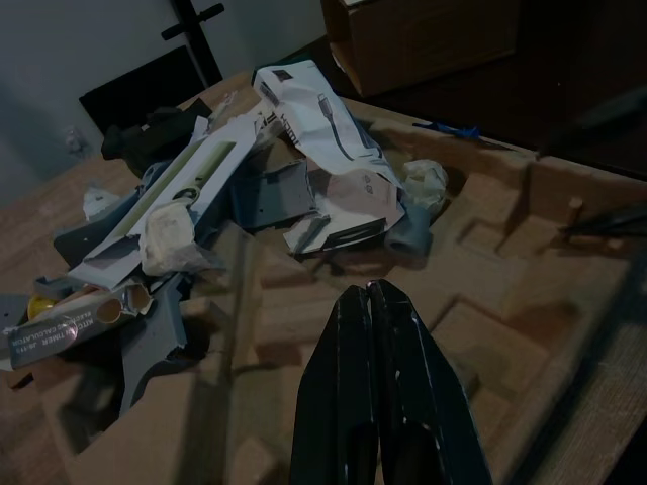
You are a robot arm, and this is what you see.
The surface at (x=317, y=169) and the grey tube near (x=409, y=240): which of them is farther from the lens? the surface at (x=317, y=169)
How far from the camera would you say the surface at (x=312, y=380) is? 2.9 inches
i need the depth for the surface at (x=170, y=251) 11.1 inches
